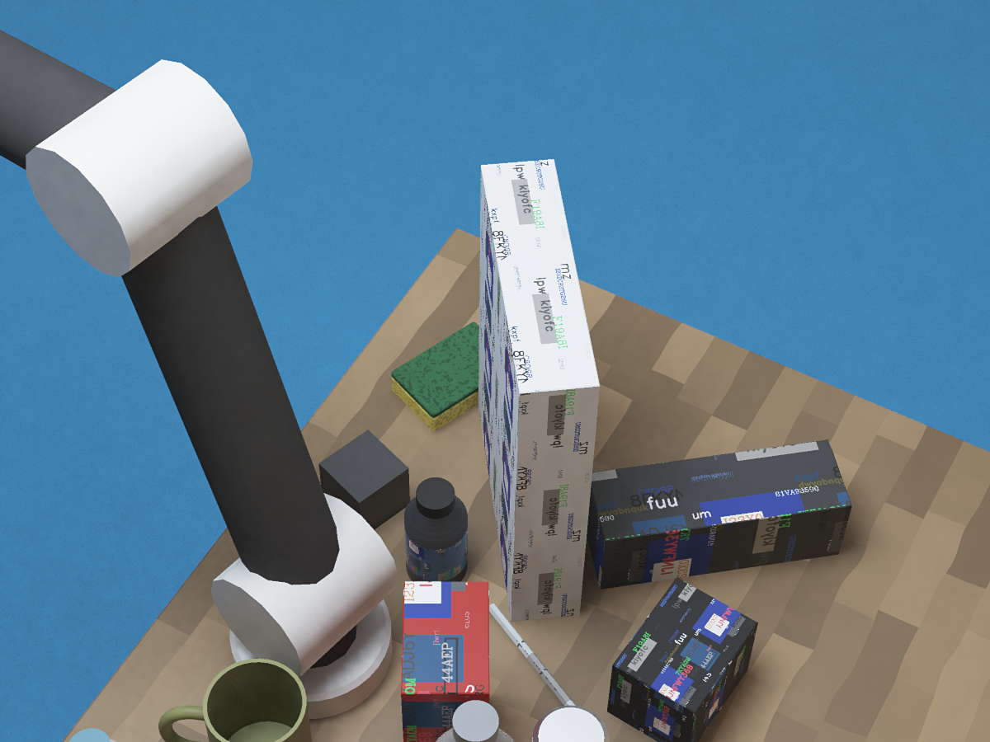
Query: Is the block at (367,479) further back in the scene than the surface at (167,343)? Yes or no?
Result: yes
Query: Determine whether the surface at (983,337) is positioned farther from the camera than the surface at (644,475). Yes or no?
Result: yes
Query: Tell me the distance from the viewpoint to the box at (716,514). I need it in m. Leave out the unit.
Result: 1.54
